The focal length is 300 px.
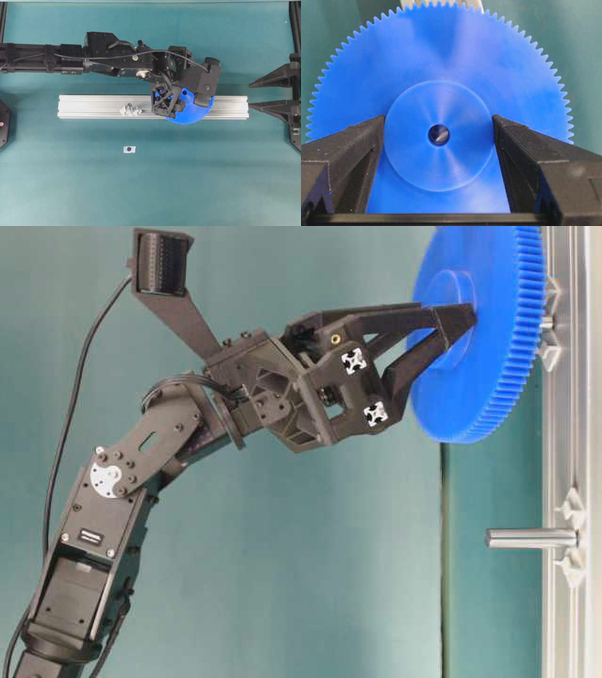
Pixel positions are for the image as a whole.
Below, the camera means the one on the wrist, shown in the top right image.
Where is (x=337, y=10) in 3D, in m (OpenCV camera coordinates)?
(-0.100, -0.093, 0.275)

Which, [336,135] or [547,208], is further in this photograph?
[336,135]

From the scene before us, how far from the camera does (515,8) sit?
24.5cm

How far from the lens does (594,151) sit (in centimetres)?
24.7

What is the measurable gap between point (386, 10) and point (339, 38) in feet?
0.17

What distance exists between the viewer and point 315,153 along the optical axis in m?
0.11

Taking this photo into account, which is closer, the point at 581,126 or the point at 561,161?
the point at 561,161

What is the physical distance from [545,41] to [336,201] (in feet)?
0.65

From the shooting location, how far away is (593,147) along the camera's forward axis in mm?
247

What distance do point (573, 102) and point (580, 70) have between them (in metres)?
0.03

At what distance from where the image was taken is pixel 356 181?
0.13 meters

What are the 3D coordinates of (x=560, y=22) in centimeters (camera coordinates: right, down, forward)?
(9.2, -7.1, 24.0)

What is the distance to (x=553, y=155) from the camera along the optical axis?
100 millimetres

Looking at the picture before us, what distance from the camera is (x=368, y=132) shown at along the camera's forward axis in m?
0.14

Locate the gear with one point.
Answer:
(442,94)

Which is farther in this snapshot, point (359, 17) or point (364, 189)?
point (359, 17)

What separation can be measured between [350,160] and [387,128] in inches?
1.93

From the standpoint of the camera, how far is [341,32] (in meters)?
0.28
